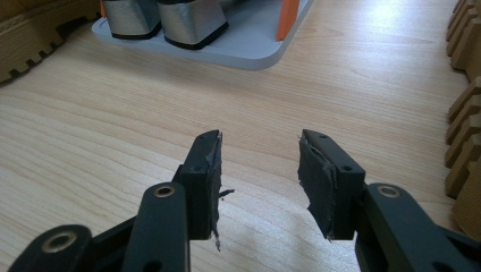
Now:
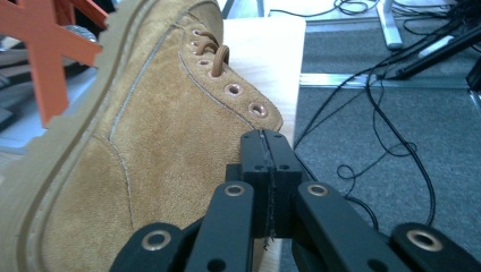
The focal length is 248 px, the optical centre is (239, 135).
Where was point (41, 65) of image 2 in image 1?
out of view
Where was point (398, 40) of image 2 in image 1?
out of view
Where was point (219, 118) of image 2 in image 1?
out of view
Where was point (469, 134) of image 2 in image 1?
out of view
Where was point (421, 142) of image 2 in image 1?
out of view
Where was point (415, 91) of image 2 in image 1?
out of view
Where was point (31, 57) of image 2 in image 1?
out of view
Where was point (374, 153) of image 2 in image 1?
out of view
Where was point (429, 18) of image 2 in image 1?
out of view
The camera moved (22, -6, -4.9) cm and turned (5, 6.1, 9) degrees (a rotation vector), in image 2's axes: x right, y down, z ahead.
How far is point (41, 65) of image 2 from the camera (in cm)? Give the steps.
Same point in image 1: out of view, so can't triangulate
Depth ≈ 26.5 cm
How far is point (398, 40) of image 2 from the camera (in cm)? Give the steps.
Same point in image 1: out of view, so can't triangulate
Depth ≈ 124.2 cm
